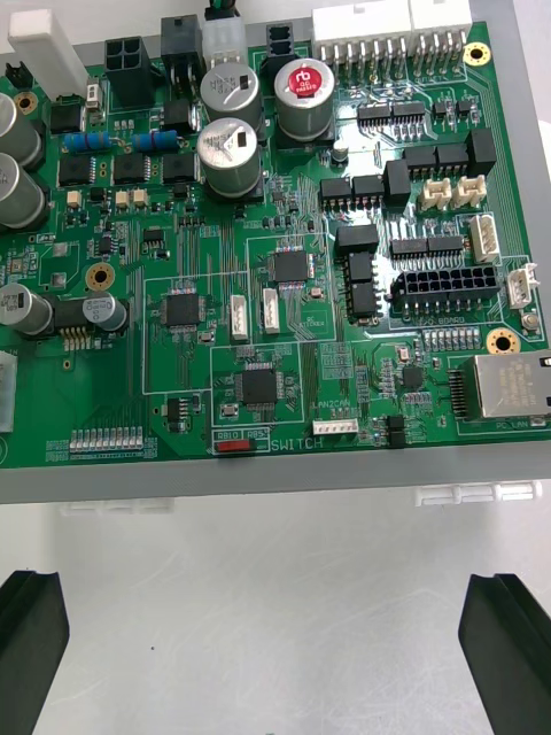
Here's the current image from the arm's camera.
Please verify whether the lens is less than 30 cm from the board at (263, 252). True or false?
True.
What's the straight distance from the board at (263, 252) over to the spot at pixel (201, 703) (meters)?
I'd say 0.259 m.
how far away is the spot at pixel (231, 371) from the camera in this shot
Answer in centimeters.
The camera is 13.1 cm from the spot at pixel (231, 371).
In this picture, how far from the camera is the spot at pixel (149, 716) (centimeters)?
About 25.6 cm.
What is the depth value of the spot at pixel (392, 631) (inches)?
Its depth is about 10.1 in.
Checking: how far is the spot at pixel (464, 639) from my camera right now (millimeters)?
Depth: 102 mm.
